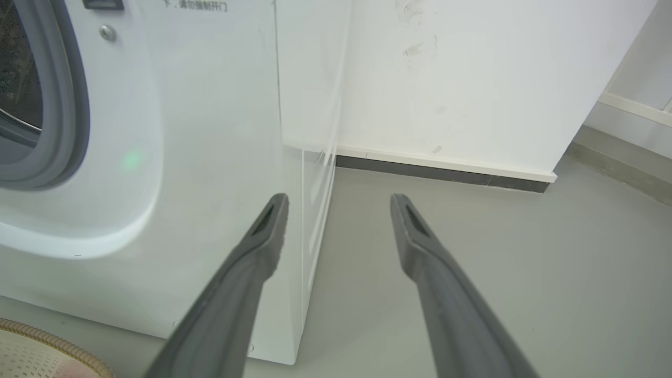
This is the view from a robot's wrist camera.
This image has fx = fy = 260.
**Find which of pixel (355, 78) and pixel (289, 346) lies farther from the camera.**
Pixel (355, 78).

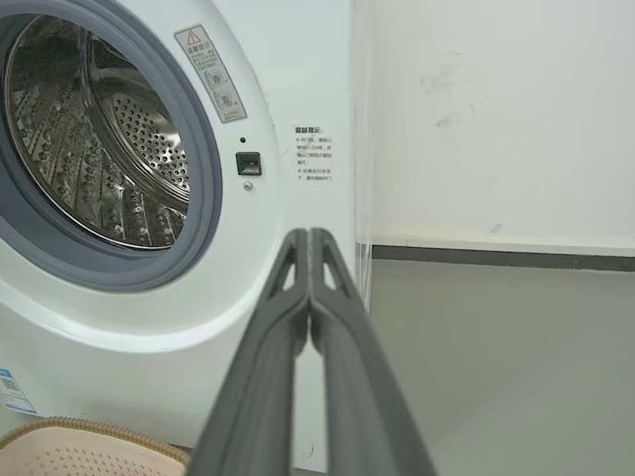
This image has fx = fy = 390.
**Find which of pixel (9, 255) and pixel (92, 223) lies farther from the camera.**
Pixel (92, 223).

